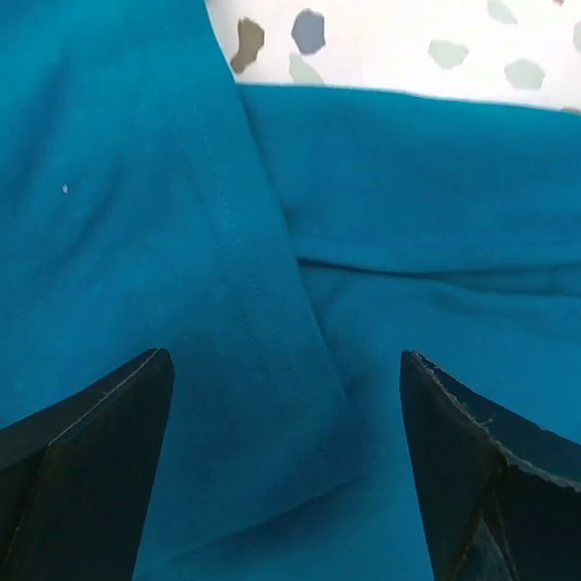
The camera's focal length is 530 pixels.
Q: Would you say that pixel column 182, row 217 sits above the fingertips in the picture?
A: Yes.
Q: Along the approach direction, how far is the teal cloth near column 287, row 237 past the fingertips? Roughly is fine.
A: 4 centimeters.
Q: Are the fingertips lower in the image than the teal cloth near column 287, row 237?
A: Yes.
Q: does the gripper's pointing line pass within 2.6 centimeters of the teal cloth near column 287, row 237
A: Yes.
